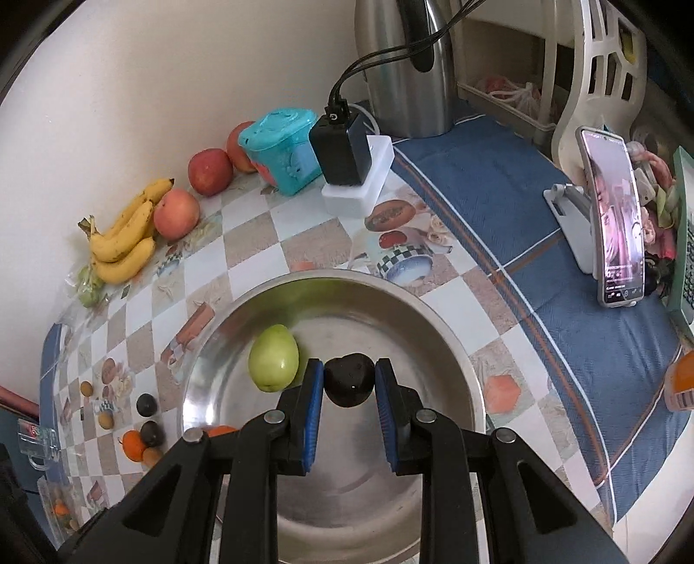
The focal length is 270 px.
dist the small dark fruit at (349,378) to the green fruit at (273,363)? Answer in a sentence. The distance separating the small dark fruit at (349,378) and the green fruit at (273,363) is roughly 8.1 centimeters.
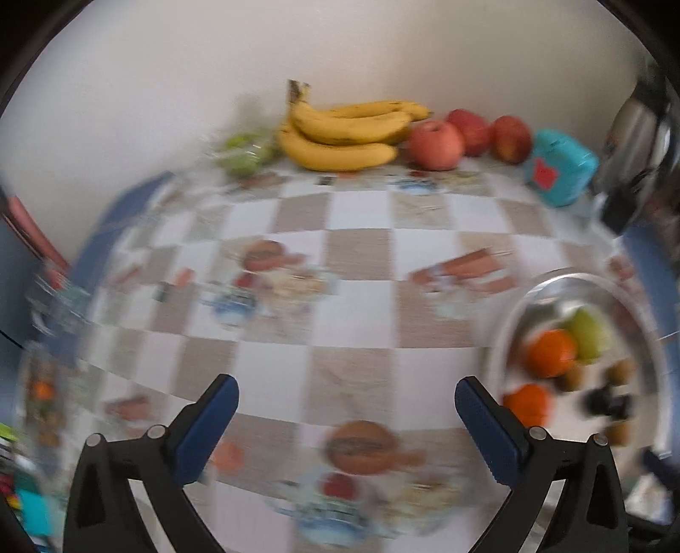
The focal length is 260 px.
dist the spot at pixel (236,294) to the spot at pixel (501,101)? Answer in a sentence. The distance separating the spot at pixel (236,294) and the spot at pixel (501,101) is roughly 49.8 centimeters.
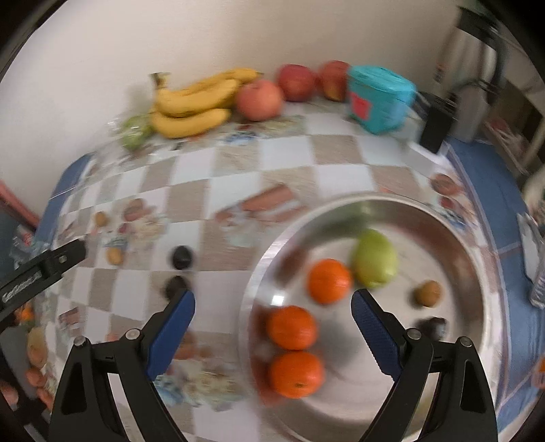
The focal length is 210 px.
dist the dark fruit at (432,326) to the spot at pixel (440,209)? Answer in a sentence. The distance separating the dark fruit at (432,326) and the spot at pixel (440,209) is roughly 13.9 centimeters.
